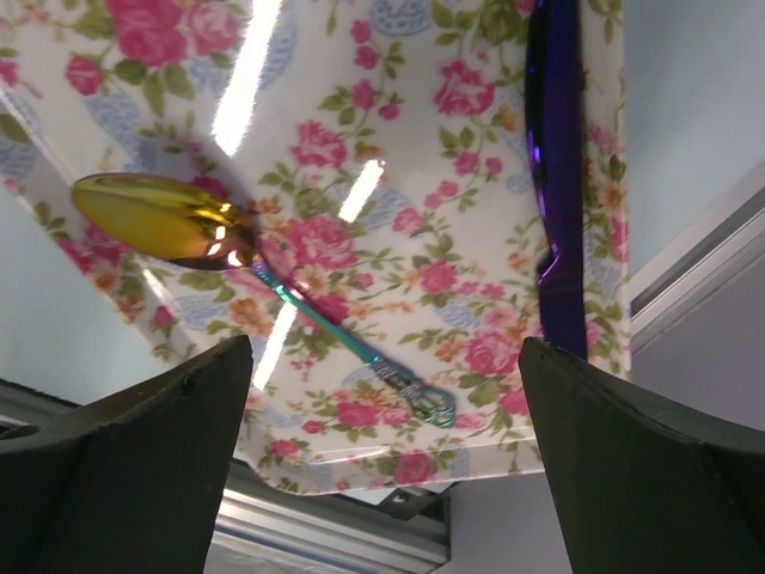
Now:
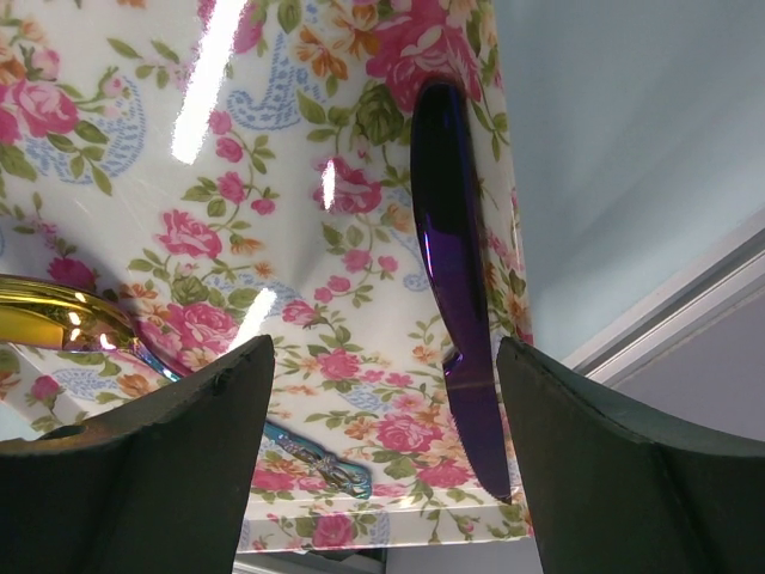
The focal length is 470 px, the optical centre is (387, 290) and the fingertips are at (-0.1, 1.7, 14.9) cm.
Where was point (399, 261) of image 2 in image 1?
[504, 162]
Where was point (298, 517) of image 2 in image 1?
[378, 457]
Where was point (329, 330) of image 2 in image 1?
[433, 238]
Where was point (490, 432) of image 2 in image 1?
[576, 342]
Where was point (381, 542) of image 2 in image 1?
[462, 475]
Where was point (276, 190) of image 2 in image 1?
[402, 95]
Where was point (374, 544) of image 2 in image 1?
[455, 478]
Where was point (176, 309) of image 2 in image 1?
[296, 223]
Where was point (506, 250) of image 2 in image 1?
[608, 136]
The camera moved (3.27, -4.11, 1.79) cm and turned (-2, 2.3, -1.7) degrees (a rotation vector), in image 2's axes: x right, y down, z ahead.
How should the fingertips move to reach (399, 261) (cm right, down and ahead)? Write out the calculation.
Same point in image 1: (504, 162)
Lens distortion: small
With the camera's turn undone = (504, 162) rotated by (2, -2.3, 1.7) degrees = (489, 149)
Parallax in y = 149 - 261 = -112 px
Pixels from centre = 149 - 290 = -141 px
Depth = (focal length × move down - pixels from centre × move ahead) / parallax = (470 × (-4.11) - (-141) × 1.79) / (-112) = (-1931.7 - (-252.39)) / (-112) = -1679.31 / (-112) = 15.0 cm
Right of the camera = (x - centre x) × depth / focal length = (399 - 387) × 15.0 / 470 = 0.4 cm
Down from the camera = (y - centre y) × depth / focal length = (261 - 290) × 15.0 / 470 = -0.9 cm
Offset = (right, down, depth) - fingertips = (0.4, -0.9, 15.0) - (-0.1, 1.7, 14.9) = (0.5, -2.6, 0.1) cm
Between the fingers? no
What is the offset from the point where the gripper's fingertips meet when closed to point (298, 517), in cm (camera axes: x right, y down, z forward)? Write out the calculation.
Same point in image 1: (378, 457)
Lens distortion: small
With the camera's turn undone = (378, 457) rotated by (2, -2.3, 1.7) degrees = (355, 438)
Parallax in y = 438 - 517 = -79 px
Pixels from centre = 438 - 290 = 148 px
Depth = (focal length × move down - pixels from centre × move ahead) / parallax = (470 × (-4.11) - 148 × 1.79) / (-79) = (-1931.7 - 264.92) / (-79) = -2196.62 / (-79) = 27.8 cm
Right of the camera ≈ -5.4 cm
Down from the camera ≈ 13.6 cm
Offset = (right, down, depth) - fingertips = (-5.4, 13.6, 27.8) - (-0.1, 1.7, 14.9) = (-5.3, 11.9, 12.9) cm
Between the fingers? no
